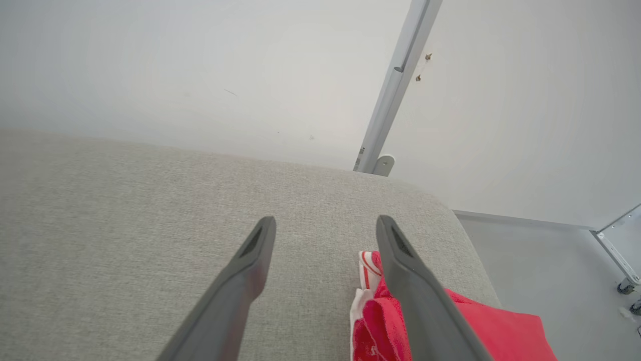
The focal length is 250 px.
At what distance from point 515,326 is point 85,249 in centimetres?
39.8

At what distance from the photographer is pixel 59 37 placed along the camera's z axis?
34.9 cm

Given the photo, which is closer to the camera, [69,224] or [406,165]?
[69,224]

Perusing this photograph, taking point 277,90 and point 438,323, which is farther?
point 277,90

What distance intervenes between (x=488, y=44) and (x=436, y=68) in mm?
99

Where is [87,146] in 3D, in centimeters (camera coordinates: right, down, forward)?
(-29.5, -4.0, 30.6)

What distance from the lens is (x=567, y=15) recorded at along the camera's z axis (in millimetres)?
426

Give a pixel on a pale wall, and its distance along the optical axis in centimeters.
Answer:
(200, 60), 39.6 centimeters

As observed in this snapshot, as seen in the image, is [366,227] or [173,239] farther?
[366,227]

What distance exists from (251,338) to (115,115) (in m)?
0.464

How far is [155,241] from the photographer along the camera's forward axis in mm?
228

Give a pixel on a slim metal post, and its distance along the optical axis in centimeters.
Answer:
(396, 85), 48.0 centimeters

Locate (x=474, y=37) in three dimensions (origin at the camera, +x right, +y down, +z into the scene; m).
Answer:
(0.282, -0.254, 0.441)

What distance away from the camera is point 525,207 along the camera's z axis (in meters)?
0.818

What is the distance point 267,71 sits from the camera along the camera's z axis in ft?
1.374

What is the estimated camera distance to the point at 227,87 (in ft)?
1.408

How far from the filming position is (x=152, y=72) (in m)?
0.400

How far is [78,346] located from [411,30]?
21.36 inches

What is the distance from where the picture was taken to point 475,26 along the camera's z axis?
429 mm
